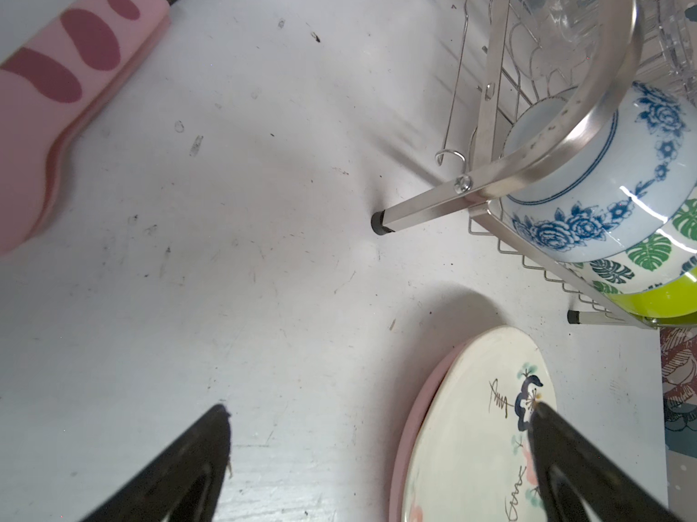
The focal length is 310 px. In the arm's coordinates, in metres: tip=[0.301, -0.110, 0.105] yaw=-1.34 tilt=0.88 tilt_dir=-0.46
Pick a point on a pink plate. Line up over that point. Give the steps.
Pink plate: at (411, 421)
Spot straight below the gripper: (268, 365)
Error right in the image ≈ 0.091 m
Error up in the image ≈ -0.042 m
Image right, in the arm's axes = (cos(yaw), sin(yaw)) = (cos(-1.34), sin(-1.34)) = (0.229, -0.973)
Image up, in the arm's axes = (-sin(yaw), cos(yaw)) = (0.973, 0.229)
Move = error right × image right + error up × image up = 0.091 × (0.229, -0.973) + (-0.042) × (0.973, 0.229) = (-0.020, -0.098) m
Goal = tip + move = (0.301, -0.110) + (-0.020, -0.098) = (0.281, -0.208) m
Distance to move = √((-0.020)² + (-0.098)²) = 0.100 m
Lined up to begin with (within 0.02 m)? 0.100 ≥ 0.02, so no
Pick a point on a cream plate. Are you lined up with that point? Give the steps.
Cream plate: at (472, 424)
Spot straight below the gripper: (268, 365)
Error right in the image ≈ 0.154 m
Error up in the image ≈ -0.057 m
Image right, in the arm's axes = (cos(yaw), sin(yaw)) = (cos(-1.34), sin(-1.34)) = (0.229, -0.973)
Image up, in the arm's axes = (-sin(yaw), cos(yaw)) = (0.973, 0.229)
Move = error right × image right + error up × image up = 0.154 × (0.229, -0.973) + (-0.057) × (0.973, 0.229) = (-0.020, -0.163) m
Goal = tip + move = (0.301, -0.110) + (-0.020, -0.163) = (0.281, -0.273) m
Distance to move = √((-0.020)² + (-0.163)²) = 0.164 m
Lined up (within 0.02 m)? 0.164 ≥ 0.02, so no
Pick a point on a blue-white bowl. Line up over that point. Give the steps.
Blue-white bowl: at (607, 177)
Spot straight below the gripper: (268, 365)
Error right in the image ≈ 0.129 m
Error up in the image ≈ 0.092 m
Image right, in the arm's axes = (cos(yaw), sin(yaw)) = (cos(-1.34), sin(-1.34)) = (0.229, -0.973)
Image up, in the arm's axes = (-sin(yaw), cos(yaw)) = (0.973, 0.229)
Move = error right × image right + error up × image up = 0.129 × (0.229, -0.973) + 0.092 × (0.973, 0.229) = (0.119, -0.104) m
Goal = tip + move = (0.301, -0.110) + (0.119, -0.104) = (0.420, -0.214) m
Distance to move = √(0.119² + (-0.104)²) = 0.158 m
Lined up to begin with (within 0.02 m)? 0.158 ≥ 0.02, so no
